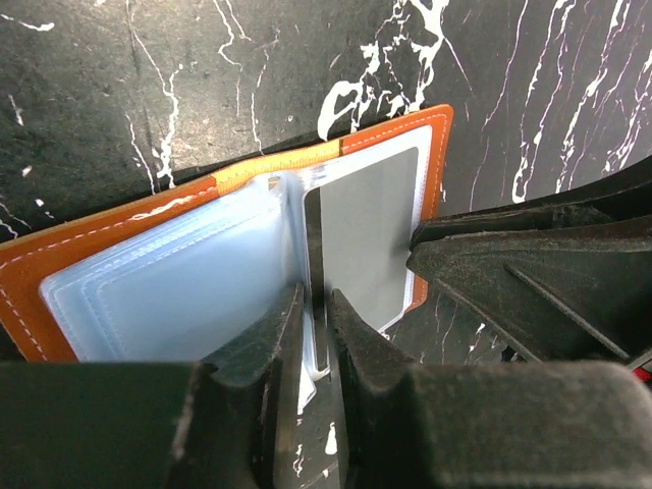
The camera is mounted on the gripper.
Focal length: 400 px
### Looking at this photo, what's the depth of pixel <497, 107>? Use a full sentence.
Pixel <497, 107> lies at roughly 18.6cm from the camera.

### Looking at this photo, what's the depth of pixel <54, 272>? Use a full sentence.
Pixel <54, 272> lies at roughly 9.7cm from the camera.

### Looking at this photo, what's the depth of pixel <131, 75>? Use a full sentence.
Pixel <131, 75> lies at roughly 9.2cm from the camera.

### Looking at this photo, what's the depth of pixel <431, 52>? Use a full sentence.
Pixel <431, 52> lies at roughly 14.6cm from the camera.

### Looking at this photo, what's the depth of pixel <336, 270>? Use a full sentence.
Pixel <336, 270> lies at roughly 15.3cm from the camera.

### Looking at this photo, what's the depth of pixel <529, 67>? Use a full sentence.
Pixel <529, 67> lies at roughly 18.8cm from the camera.

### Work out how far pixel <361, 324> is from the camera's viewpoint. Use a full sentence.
Pixel <361, 324> has a depth from the camera of 10.6cm.

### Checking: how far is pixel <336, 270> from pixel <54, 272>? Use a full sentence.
Taking depth into account, pixel <336, 270> and pixel <54, 272> are 9.1cm apart.

